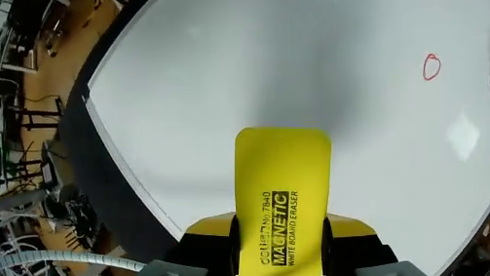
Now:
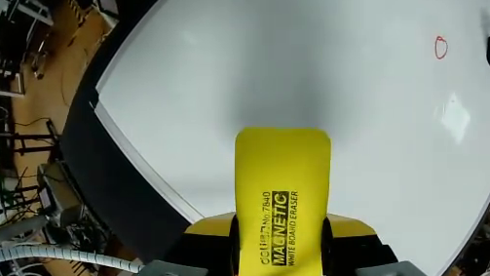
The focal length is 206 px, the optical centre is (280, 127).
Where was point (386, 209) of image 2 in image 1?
hidden
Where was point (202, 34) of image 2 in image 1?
[172, 44]
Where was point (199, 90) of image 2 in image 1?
[164, 98]
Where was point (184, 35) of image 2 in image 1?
[158, 44]
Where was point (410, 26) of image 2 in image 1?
[395, 41]
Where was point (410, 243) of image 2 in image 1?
hidden
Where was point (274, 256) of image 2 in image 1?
moved
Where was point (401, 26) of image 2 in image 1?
[384, 40]
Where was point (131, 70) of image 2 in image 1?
[114, 73]
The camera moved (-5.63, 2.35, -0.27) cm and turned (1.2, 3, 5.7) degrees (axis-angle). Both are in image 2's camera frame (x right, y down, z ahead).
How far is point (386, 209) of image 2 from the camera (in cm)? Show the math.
Same point in image 1: hidden, so can't triangulate
Estimated depth: about 19.4 cm
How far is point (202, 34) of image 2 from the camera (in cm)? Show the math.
Same point in image 1: (172, 44)
Lens distortion: too large to triangulate
Estimated depth: about 19.3 cm
